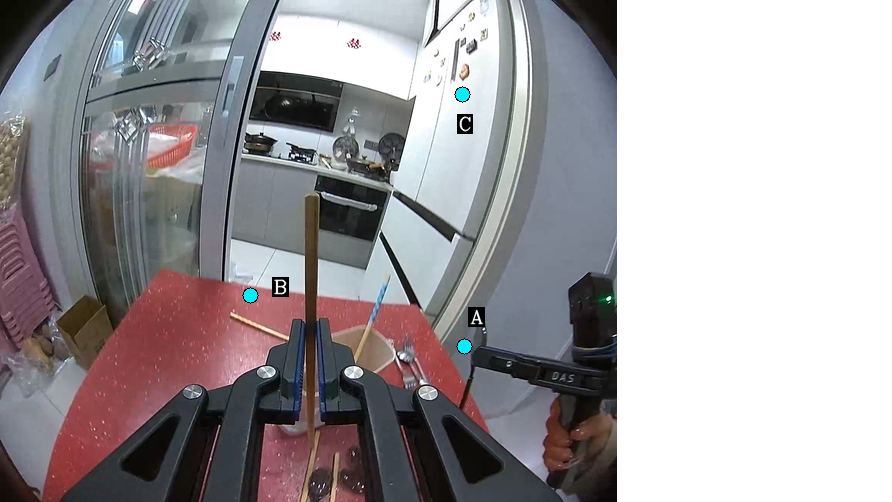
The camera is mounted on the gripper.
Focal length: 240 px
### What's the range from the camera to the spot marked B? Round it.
57 cm

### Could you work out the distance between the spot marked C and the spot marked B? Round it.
98 cm

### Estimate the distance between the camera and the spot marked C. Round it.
57 cm

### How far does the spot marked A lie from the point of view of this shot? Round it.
55 cm

